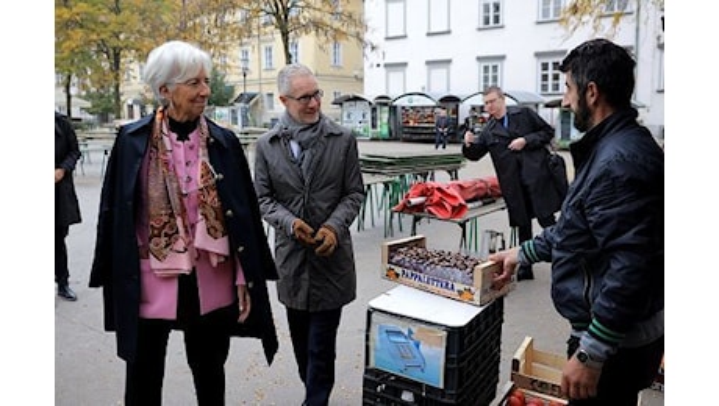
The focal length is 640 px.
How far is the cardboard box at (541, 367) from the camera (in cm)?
305.1
